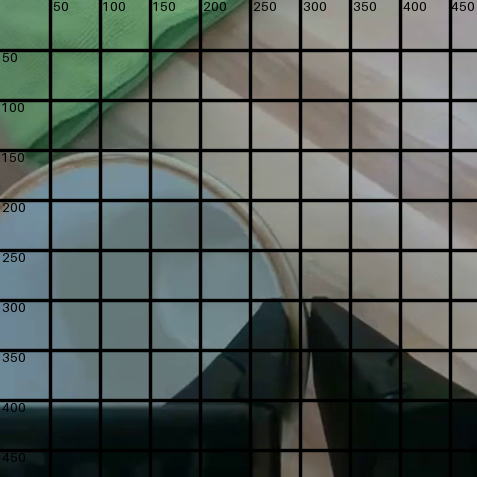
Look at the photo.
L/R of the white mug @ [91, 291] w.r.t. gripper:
left
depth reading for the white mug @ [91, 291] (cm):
14.8
